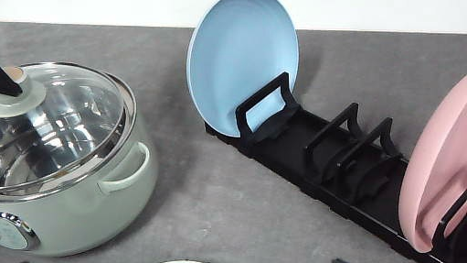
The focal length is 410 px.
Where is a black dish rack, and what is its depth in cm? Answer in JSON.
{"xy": [322, 161], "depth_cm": 56.0}
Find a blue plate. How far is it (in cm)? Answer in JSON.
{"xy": [244, 43], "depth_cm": 59.5}
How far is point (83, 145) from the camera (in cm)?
61.3
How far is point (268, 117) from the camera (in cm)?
62.4
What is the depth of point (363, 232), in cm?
49.9
